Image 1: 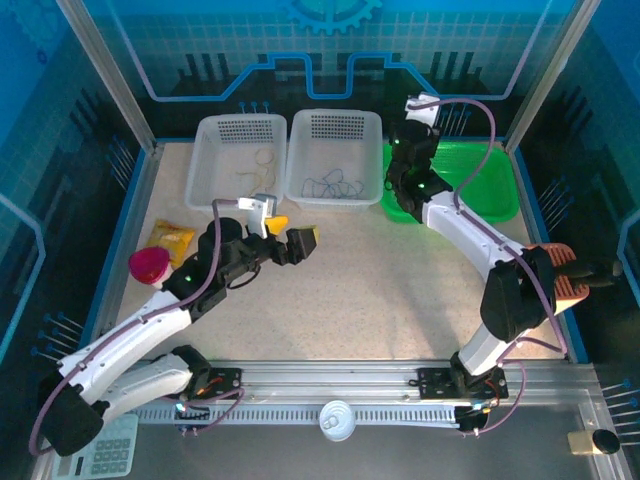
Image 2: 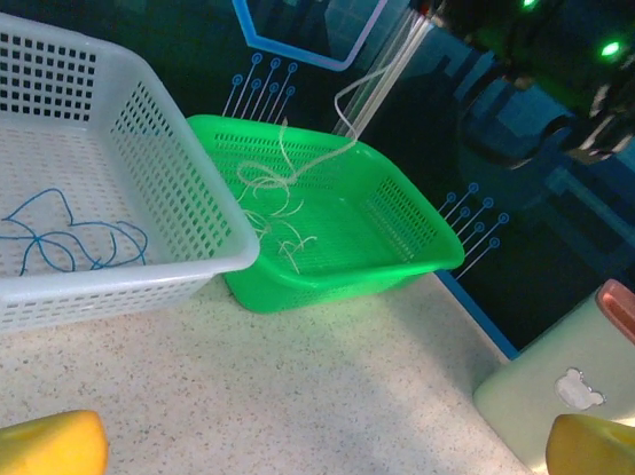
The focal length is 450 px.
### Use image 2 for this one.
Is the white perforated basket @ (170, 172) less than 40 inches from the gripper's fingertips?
Yes.

